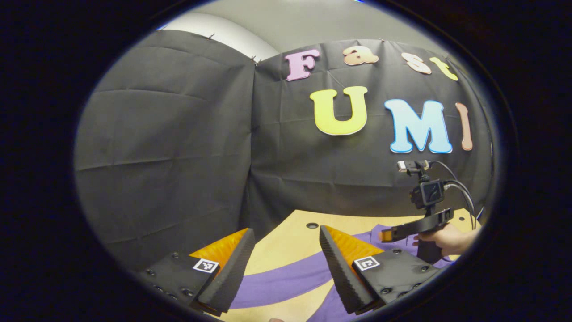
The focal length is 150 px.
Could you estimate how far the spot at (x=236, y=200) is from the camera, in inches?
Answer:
roughly 38.2 inches
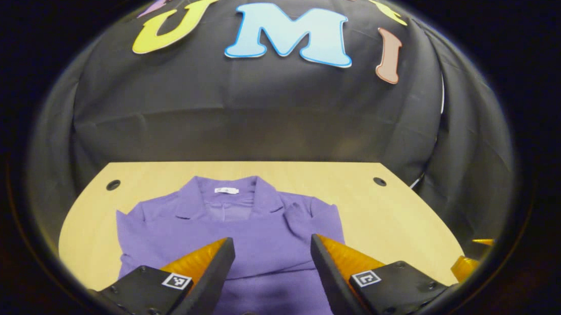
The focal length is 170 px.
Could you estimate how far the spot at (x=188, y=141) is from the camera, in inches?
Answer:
roughly 18.4 inches
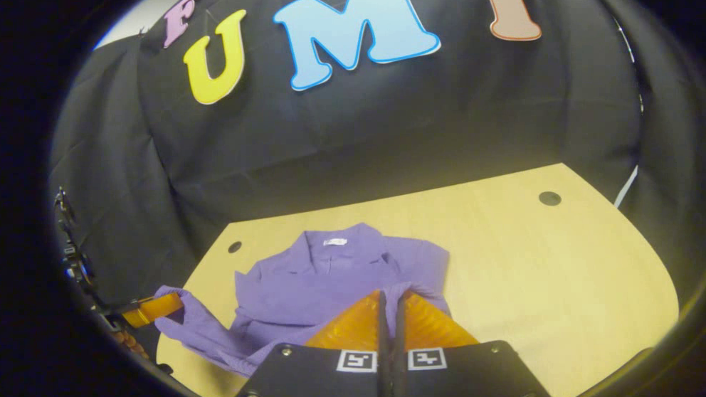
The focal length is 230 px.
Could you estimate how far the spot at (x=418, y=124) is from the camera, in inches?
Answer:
roughly 17.9 inches
